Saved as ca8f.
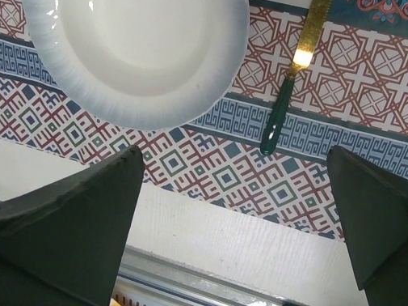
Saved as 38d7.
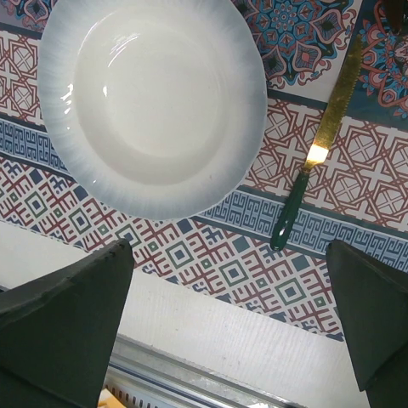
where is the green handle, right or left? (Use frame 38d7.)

right

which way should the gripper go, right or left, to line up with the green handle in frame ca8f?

right

